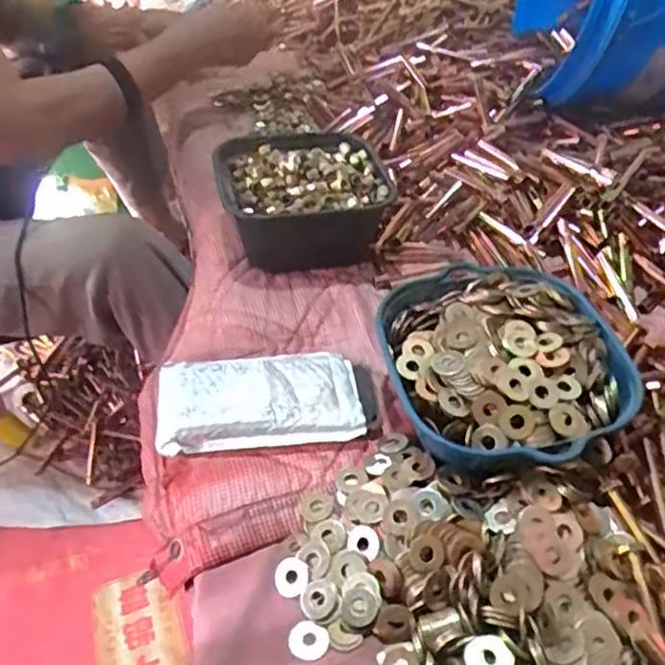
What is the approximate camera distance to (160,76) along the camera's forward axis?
0.880 metres

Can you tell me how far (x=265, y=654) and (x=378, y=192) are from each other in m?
0.431

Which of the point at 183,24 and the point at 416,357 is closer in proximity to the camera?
the point at 416,357

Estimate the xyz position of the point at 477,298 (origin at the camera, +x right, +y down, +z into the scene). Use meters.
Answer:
(0.122, -0.029, 0.571)

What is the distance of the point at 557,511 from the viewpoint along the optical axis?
476 mm

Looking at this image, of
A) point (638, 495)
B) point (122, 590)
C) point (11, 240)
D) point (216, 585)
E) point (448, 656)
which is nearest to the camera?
point (448, 656)

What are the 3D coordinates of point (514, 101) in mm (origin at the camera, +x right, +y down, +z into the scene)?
(219, -278, 817)

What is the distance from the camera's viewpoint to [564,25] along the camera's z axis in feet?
3.082

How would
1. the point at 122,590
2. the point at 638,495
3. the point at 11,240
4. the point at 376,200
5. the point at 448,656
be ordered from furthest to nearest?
1. the point at 122,590
2. the point at 11,240
3. the point at 376,200
4. the point at 638,495
5. the point at 448,656

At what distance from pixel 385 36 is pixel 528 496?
76.0cm

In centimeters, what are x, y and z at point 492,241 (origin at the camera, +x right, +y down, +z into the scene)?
(17.3, -9.8, 73.6)

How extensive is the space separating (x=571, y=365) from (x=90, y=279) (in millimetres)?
512

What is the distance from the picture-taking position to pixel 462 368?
509 millimetres

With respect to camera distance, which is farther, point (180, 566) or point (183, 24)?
point (183, 24)

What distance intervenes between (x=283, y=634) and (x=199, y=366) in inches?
8.78

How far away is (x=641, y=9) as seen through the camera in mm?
697

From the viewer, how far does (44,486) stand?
1025 millimetres

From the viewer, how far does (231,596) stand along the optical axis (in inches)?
18.28

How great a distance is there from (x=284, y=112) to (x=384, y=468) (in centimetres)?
59.9

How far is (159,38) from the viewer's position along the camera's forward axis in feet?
2.888

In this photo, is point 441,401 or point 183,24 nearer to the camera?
point 441,401

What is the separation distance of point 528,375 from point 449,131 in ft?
1.404

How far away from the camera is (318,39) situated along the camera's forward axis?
1162 mm
